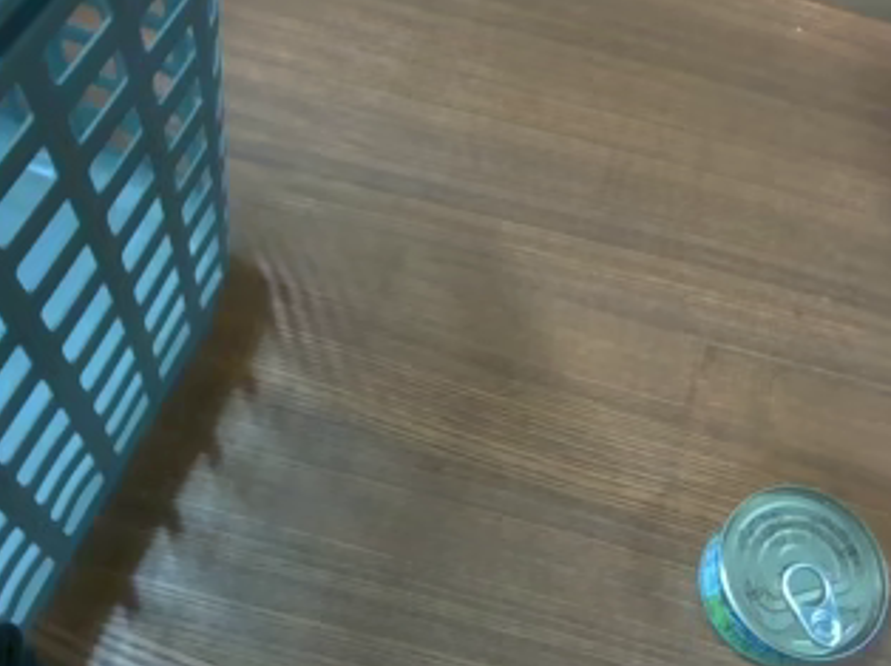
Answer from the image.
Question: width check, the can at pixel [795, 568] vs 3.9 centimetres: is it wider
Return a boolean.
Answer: true

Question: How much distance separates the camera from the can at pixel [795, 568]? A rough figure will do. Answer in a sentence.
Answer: Relative to the camera, the can at pixel [795, 568] sits at a depth of 39 centimetres.

